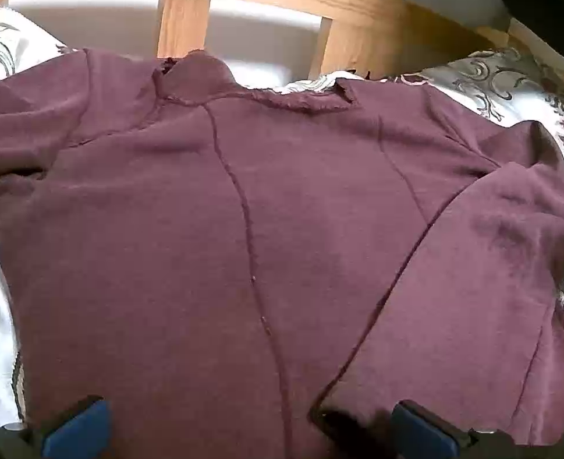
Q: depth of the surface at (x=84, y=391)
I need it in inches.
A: 5.2 in or so.
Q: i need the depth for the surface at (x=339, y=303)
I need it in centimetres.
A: Depth: 20.0 cm.
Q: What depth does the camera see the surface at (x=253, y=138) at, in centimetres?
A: About 29.1 cm from the camera.
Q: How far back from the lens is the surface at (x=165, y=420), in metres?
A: 0.131 m from the camera.
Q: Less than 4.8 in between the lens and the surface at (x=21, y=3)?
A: no
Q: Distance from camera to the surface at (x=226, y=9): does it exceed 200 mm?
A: yes
